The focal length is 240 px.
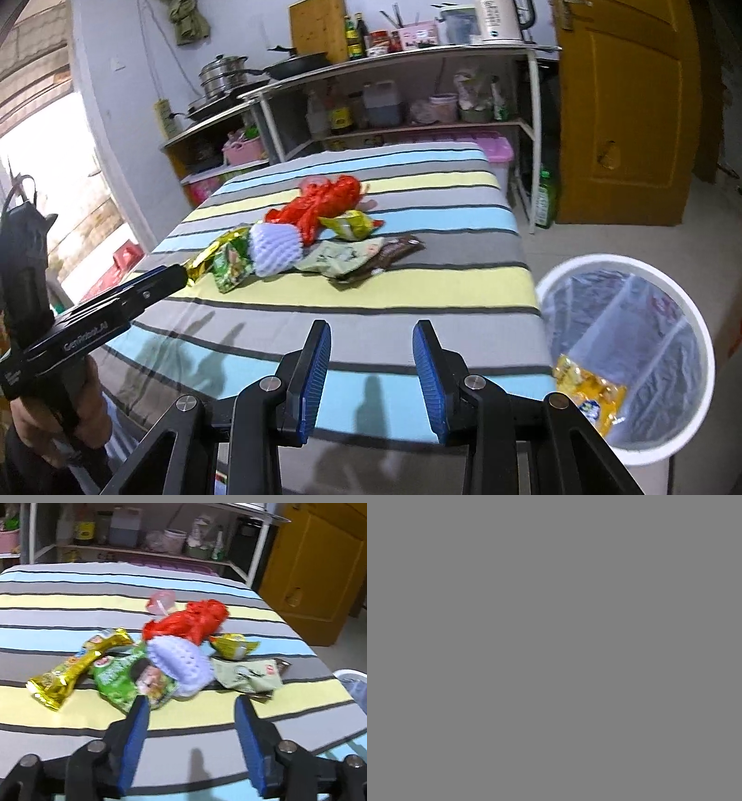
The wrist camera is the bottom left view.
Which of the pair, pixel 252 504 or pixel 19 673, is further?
pixel 252 504

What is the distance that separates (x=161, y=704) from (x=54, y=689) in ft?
0.314

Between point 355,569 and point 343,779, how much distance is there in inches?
64.60

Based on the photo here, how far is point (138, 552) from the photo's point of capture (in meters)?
1.106

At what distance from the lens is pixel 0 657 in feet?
0.681

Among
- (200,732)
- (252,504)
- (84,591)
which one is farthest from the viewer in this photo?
(252,504)

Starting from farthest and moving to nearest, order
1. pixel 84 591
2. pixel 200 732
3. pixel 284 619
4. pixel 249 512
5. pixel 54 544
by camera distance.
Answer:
pixel 284 619
pixel 54 544
pixel 249 512
pixel 84 591
pixel 200 732

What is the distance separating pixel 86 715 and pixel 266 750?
0.158m

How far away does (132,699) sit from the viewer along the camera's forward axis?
0.647ft

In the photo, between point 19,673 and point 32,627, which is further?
point 32,627

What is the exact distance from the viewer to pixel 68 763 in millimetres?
66

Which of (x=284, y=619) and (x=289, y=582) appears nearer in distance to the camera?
(x=289, y=582)

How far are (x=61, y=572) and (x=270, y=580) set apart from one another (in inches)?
40.49

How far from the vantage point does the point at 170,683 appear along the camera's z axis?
210 mm

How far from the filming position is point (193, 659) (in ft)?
0.719

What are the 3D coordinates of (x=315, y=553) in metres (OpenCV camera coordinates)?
(0.722, -0.531, 1.067)

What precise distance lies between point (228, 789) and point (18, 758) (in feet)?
0.529

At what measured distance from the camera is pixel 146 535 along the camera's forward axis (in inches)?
44.76

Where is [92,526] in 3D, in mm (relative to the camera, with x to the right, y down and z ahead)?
(-470, -631, 1026)

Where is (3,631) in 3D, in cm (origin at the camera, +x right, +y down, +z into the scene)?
(-23.5, -2.3, 24.4)

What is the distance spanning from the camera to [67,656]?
0.783 ft

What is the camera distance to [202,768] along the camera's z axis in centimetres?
16.9

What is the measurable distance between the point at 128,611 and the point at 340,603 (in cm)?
152.7
